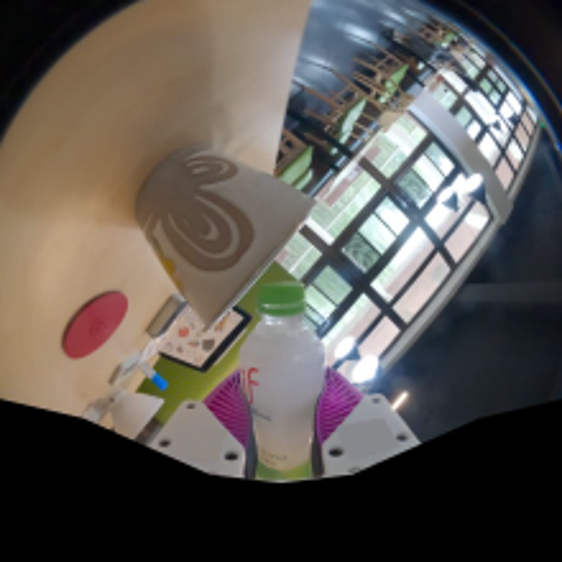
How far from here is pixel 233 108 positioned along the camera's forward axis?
217mm

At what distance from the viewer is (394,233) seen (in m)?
2.875

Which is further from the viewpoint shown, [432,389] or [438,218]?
[438,218]

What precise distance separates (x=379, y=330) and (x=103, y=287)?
3.367 m

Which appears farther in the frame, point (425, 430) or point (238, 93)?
point (425, 430)

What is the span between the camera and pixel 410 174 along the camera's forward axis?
8.768 feet

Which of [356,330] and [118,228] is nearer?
[118,228]

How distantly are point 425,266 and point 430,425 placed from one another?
2.328 m

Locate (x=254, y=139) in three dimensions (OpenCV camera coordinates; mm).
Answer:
(-47, -246, 330)

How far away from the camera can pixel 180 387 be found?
3.588 ft

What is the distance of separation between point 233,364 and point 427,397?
2703mm

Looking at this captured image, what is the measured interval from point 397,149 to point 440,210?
1.173m

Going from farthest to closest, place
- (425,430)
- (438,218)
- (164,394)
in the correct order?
1. (438,218)
2. (425,430)
3. (164,394)

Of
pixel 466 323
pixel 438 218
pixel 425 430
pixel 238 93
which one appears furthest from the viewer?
pixel 438 218

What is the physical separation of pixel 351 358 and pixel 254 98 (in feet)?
8.180

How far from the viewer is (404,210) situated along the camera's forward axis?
279.0cm

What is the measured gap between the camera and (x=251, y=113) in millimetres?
256

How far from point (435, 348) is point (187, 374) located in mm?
3129

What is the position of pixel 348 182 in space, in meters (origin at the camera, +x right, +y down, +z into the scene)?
(0.965, -1.403, 2.874)

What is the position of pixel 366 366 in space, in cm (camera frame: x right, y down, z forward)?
(79.3, 79.3, 186.2)

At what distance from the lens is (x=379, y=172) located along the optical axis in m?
2.747

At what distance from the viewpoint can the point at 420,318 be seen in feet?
9.670

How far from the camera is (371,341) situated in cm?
306.9
